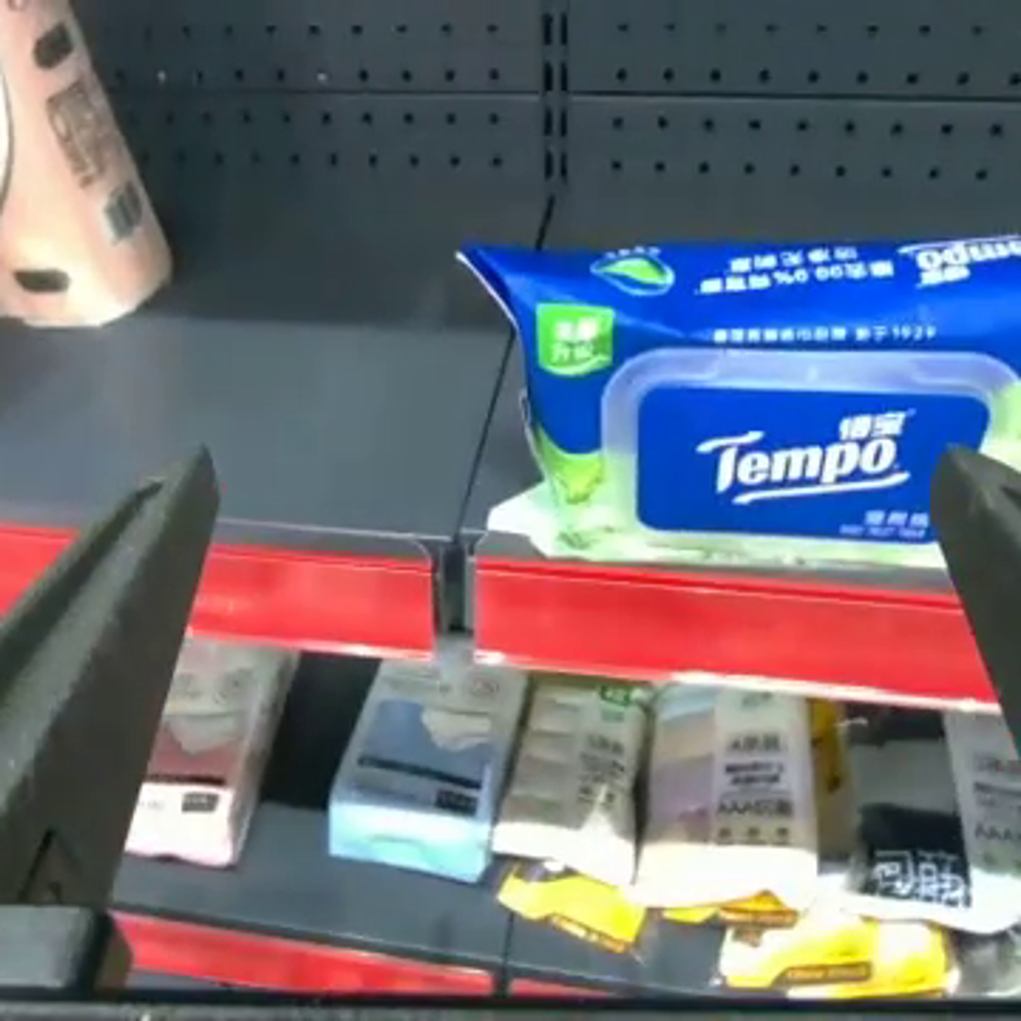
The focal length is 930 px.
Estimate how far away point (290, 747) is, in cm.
74.3
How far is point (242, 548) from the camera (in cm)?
34.3
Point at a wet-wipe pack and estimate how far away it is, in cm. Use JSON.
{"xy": [761, 378], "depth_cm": 27.1}
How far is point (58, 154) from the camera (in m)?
0.42
